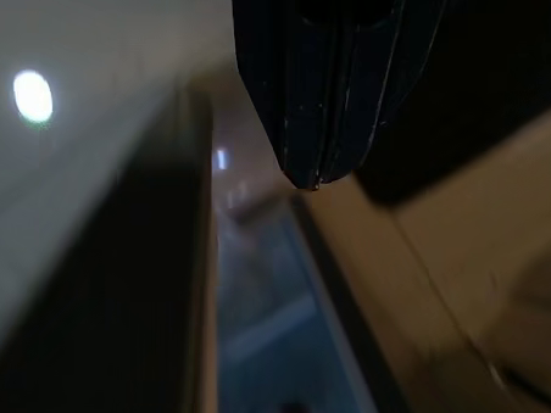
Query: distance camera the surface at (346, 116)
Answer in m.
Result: 0.083 m
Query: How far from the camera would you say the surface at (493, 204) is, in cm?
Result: 90.0 cm
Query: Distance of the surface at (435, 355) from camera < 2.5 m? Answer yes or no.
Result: Yes
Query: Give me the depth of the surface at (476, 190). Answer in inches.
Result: 35.0 in
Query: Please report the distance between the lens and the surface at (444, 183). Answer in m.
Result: 0.881 m
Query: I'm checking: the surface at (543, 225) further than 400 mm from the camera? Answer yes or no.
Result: Yes
